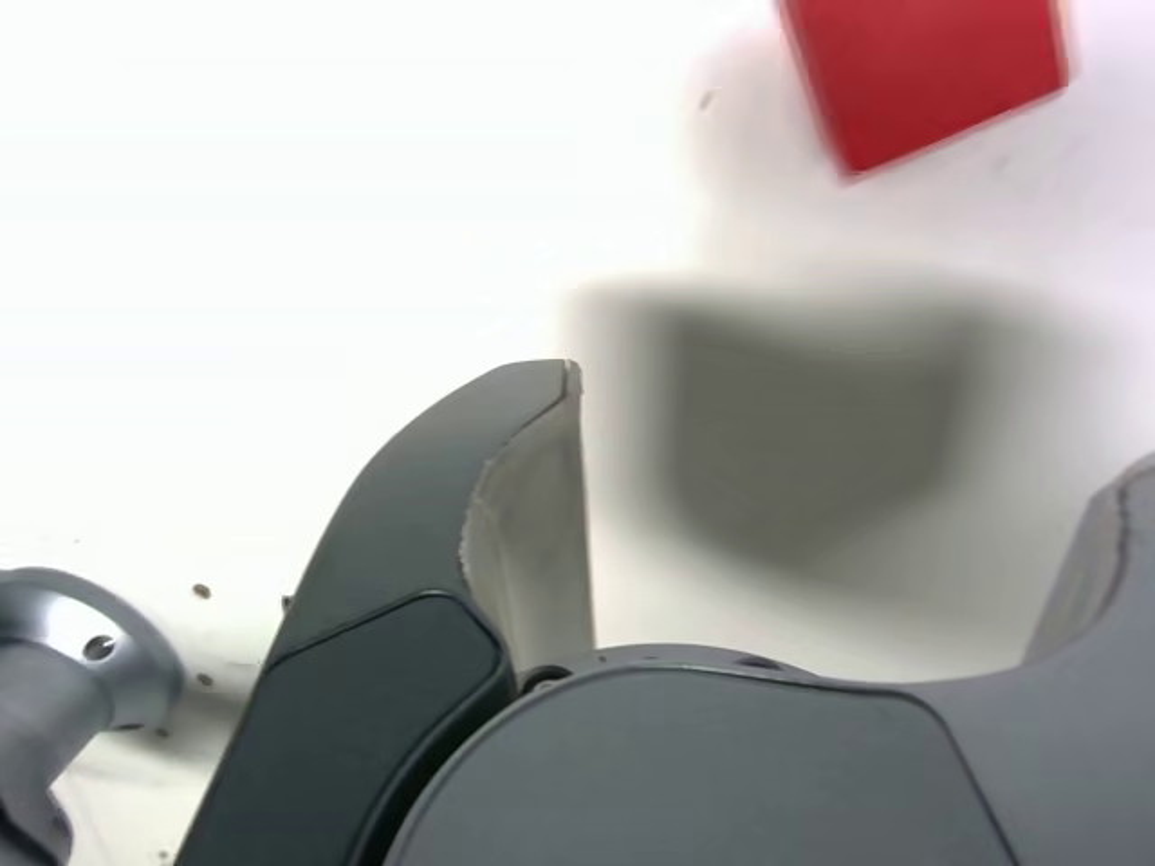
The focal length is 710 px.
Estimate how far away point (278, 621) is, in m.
0.32
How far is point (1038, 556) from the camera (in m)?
0.22
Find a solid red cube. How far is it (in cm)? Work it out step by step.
Location: (905, 73)
Endpoints: (811, 85), (1063, 85)
Size in pixels = 1063 - 811 = 252 px
Actual size: about 4.3 cm
Depth = focal length * actual size / size in pixels = 710 * 4.3 / 252 = 12.1 cm
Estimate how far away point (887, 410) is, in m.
0.20
